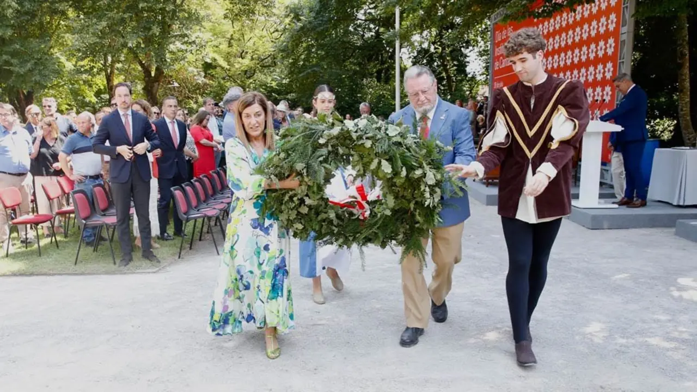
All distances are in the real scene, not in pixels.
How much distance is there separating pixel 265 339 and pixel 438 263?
1386 mm

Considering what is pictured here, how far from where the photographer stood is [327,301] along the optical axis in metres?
5.04

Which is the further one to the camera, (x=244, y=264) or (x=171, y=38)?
(x=171, y=38)

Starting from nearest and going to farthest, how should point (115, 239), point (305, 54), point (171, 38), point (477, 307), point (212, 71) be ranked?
point (477, 307) < point (115, 239) < point (171, 38) < point (305, 54) < point (212, 71)

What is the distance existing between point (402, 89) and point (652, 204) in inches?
660

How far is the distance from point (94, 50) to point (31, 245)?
45.6 ft

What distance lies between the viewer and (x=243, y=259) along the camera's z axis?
3.82 metres

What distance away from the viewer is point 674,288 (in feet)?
16.7

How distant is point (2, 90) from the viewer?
896 inches

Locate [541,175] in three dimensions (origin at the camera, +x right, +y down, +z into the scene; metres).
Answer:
(1.13, -0.12, 3.28)

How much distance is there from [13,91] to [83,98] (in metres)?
8.93

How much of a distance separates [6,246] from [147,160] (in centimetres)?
276

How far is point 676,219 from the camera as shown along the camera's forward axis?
7824mm

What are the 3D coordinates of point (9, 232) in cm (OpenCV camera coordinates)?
(-461, 49, 764)

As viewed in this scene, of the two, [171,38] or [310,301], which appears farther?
[171,38]

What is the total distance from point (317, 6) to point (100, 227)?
1813cm

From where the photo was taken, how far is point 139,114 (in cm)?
681

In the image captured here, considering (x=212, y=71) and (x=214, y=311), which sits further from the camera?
(x=212, y=71)

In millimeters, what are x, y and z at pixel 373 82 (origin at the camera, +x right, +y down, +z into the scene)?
(1145, -5247, 25969)

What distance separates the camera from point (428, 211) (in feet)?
11.2

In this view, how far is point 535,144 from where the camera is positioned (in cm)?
351

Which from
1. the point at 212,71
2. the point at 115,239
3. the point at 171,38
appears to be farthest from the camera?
the point at 212,71

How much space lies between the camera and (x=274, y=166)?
11.6 ft
